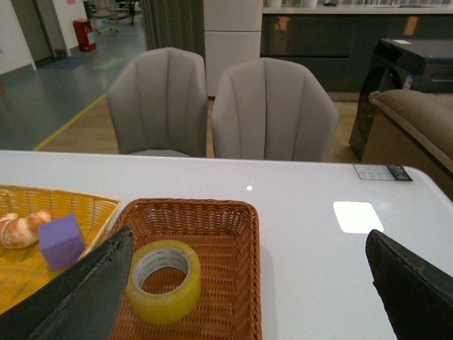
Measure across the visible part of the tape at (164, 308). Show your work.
True size ≈ 12.3 cm
Edges: (163, 241), (163, 324)
Apparent size = 324 - 241 = 83 px
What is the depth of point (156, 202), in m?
0.55
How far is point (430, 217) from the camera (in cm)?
63.3
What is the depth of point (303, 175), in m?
0.78
